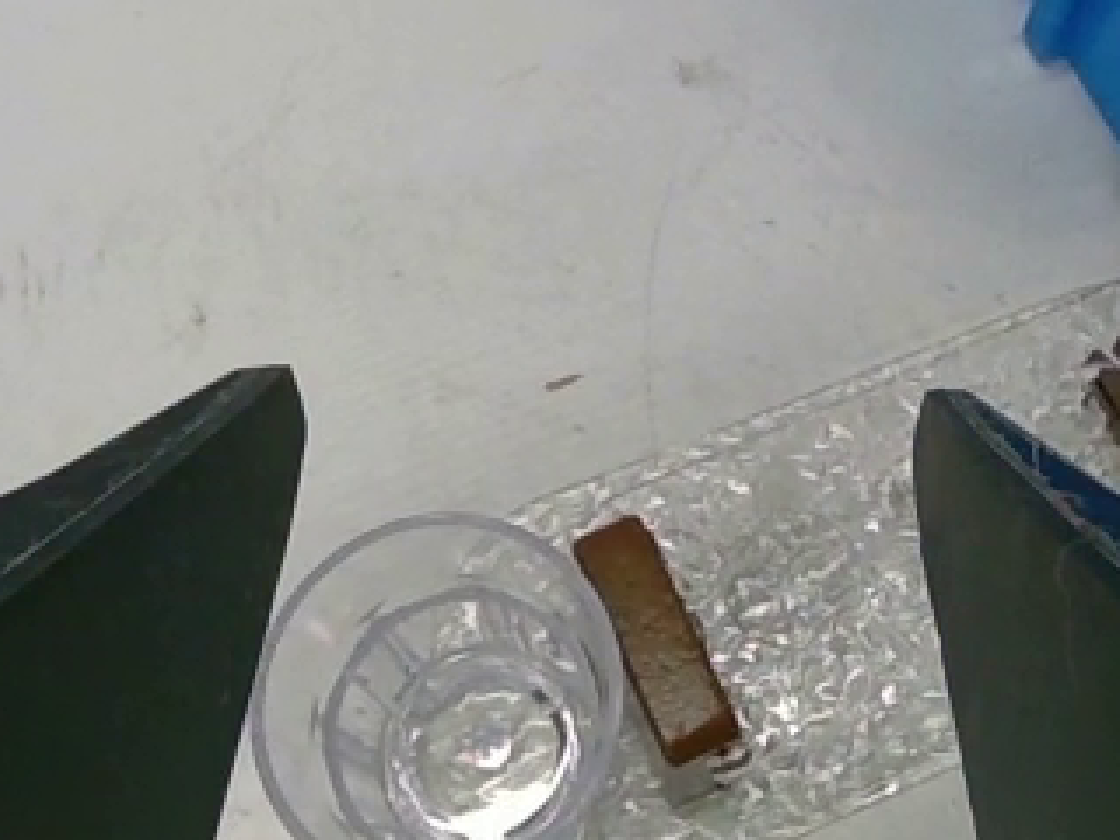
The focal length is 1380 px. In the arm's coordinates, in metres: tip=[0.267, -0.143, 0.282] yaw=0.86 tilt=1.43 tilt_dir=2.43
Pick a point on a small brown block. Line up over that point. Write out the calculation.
Small brown block: at (666, 656)
Where the gripper would land: (639, 816)
Offset right in the picture ~ 0.007 m
Offset up in the picture ~ 0.022 m
Picture right, in the arm's axes = (cos(yaw), sin(yaw)) = (cos(0.86), sin(0.86)) = (0.652, 0.758)
Picture up, in the arm's axes = (-sin(yaw), cos(yaw)) = (-0.758, 0.652)
Move = offset right * picture right + offset up * picture up = 0.007 * (0.652, 0.758) + 0.022 * (-0.758, 0.652) = (-0.012, 0.020) m
Goal = tip + move = (0.267, -0.143) + (-0.012, 0.020) = (0.255, -0.123) m
Distance to move = sqrt((-0.012)**2 + 0.020**2) = 0.023 m
Lined up to begin with (within 0.02 m)? 0.023 >= 0.02, so no
